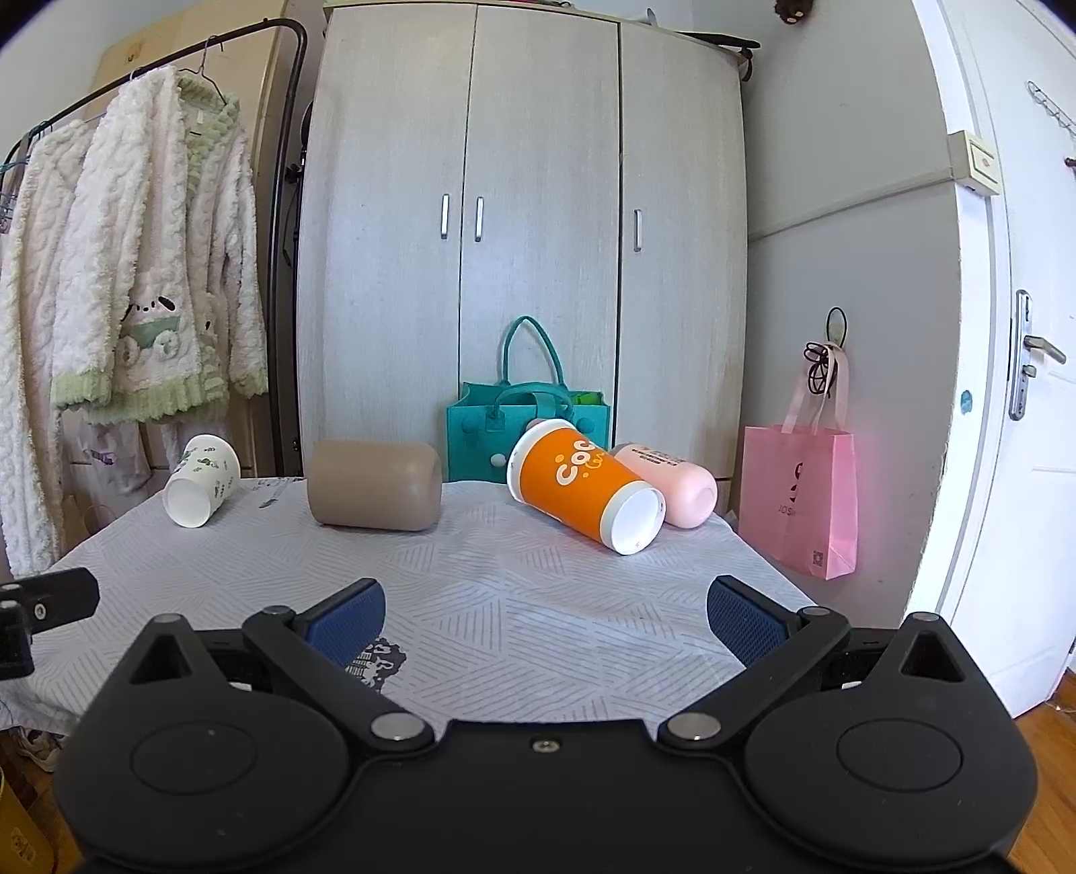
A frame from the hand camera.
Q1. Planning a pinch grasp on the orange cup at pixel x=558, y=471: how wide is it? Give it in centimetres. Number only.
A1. 6.9

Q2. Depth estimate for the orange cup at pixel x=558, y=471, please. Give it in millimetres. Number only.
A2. 426

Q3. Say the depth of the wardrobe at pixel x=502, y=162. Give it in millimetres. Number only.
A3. 938

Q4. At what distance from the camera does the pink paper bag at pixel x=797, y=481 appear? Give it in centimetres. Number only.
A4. 88.8

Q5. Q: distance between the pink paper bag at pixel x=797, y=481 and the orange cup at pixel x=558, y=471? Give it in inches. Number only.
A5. 26.4

